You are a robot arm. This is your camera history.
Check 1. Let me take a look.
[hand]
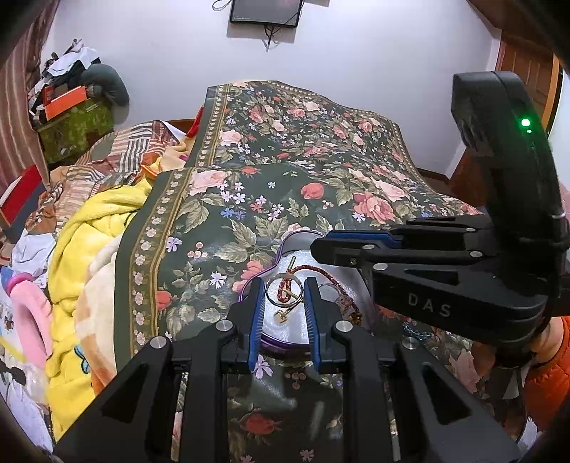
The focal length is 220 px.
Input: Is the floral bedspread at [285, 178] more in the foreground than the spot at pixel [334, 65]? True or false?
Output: True
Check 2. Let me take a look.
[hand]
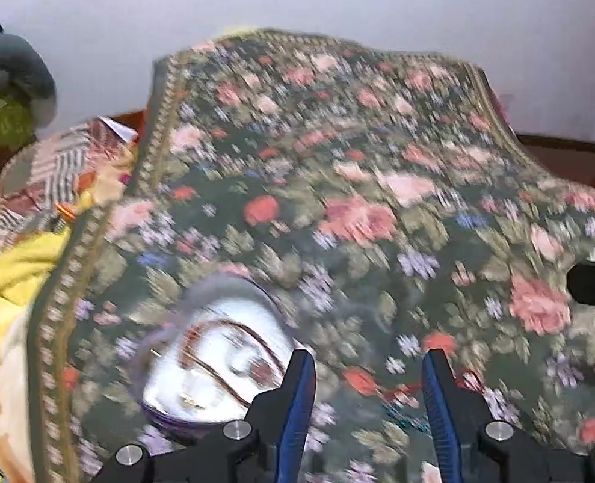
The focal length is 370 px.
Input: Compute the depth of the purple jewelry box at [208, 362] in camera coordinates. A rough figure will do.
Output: Roughly 193 mm
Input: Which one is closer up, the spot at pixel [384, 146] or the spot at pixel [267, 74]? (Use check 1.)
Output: The spot at pixel [384, 146]
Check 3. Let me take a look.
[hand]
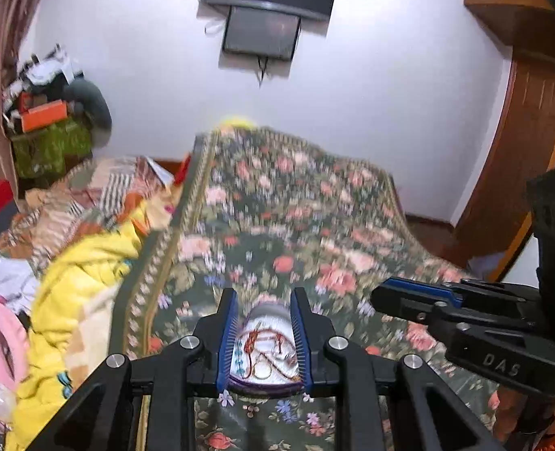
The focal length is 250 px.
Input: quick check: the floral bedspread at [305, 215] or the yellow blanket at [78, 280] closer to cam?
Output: The yellow blanket
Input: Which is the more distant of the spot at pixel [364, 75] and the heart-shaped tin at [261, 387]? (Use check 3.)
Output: The spot at pixel [364, 75]
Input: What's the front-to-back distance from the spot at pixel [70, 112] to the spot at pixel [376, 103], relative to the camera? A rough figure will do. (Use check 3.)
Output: Roughly 503 mm
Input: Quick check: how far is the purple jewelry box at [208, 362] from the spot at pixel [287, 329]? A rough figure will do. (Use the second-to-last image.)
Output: Roughly 49 mm
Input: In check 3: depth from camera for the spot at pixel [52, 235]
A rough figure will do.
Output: Roughly 461 mm
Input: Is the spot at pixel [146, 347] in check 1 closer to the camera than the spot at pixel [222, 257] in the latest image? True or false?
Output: True
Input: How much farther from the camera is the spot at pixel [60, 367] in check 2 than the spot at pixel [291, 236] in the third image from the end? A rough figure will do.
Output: 37 mm
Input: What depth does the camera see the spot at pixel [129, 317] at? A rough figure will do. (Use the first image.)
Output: Roughly 149 mm
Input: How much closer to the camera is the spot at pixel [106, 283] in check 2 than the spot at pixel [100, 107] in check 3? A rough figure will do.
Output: 815 mm
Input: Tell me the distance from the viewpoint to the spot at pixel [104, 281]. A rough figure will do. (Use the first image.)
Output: Roughly 163 mm
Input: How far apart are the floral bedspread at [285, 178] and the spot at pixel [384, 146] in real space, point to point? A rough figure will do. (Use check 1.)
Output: Roughly 592 mm
